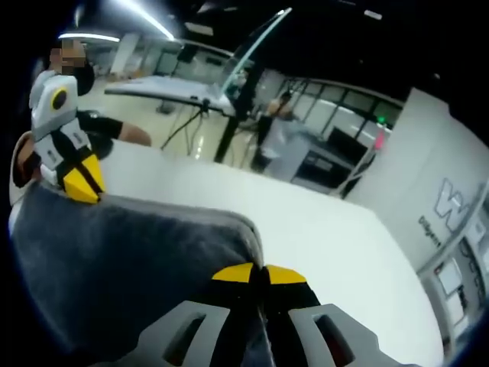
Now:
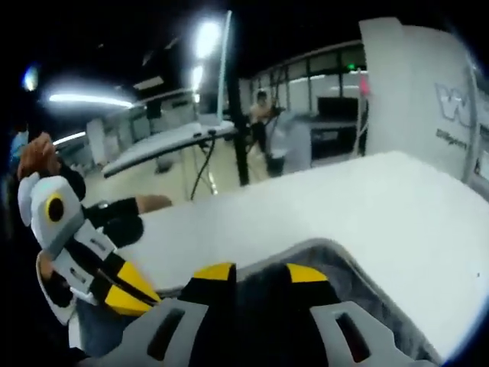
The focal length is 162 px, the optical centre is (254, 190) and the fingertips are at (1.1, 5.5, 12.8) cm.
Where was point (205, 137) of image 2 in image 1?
[199, 102]
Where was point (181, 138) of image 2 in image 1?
[182, 93]
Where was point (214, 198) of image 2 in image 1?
[184, 158]
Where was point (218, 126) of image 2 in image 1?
[215, 99]
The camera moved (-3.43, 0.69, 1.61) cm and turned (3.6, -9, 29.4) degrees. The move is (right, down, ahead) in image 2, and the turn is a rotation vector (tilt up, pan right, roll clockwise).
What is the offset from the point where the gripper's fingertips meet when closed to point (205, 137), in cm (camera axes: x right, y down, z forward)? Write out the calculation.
In image 1: (199, 102)
Lens distortion: too large to triangulate
Estimated depth: about 25.1 cm
Right of the camera: about -8.3 cm
Down from the camera: about -8.9 cm
From the fingertips = (right, down, depth) - fingertips = (-8.3, -8.9, 25.1) - (1.1, 5.5, 12.8) = (-9.4, -14.4, 12.3) cm
Is that point where the fingertips would close? no
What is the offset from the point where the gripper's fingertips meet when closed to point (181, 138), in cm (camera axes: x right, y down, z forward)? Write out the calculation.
In image 1: (182, 93)
Lens distortion: too large to triangulate
Estimated depth: about 25.7 cm
Right of the camera: about -13.1 cm
Down from the camera: about -9.4 cm
From the fingertips = (right, down, depth) - fingertips = (-13.1, -9.4, 25.7) - (1.1, 5.5, 12.8) = (-14.2, -14.9, 12.9) cm
Is that point where the fingertips would close? no
